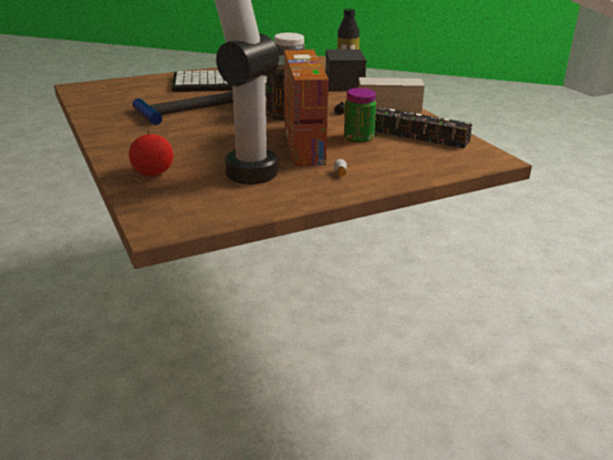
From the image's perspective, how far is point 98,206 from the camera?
2.315m

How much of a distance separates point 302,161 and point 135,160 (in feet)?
0.944

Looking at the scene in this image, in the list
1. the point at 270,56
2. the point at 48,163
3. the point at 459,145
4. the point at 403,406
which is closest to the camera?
the point at 270,56

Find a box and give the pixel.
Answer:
(423, 127)

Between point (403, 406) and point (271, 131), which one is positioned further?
point (403, 406)

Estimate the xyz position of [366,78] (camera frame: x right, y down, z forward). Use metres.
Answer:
(0.133, -0.335, 1.405)

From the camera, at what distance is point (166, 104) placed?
1.358m

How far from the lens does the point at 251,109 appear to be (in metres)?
1.025

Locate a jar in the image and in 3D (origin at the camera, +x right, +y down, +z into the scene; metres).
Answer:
(359, 115), at (0.102, -0.219, 1.211)

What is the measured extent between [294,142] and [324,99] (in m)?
0.094

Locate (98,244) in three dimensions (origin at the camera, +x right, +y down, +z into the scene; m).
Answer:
(-0.680, 0.046, 2.087)

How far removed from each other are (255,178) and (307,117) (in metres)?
0.144

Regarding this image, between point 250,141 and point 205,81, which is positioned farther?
point 205,81

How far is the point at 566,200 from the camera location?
240.2 cm

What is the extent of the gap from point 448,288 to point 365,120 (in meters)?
0.829

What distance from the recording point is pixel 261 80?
1012 millimetres

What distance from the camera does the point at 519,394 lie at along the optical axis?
150.1 cm

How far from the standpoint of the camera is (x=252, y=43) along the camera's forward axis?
0.982 meters

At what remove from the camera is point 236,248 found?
207.0 centimetres
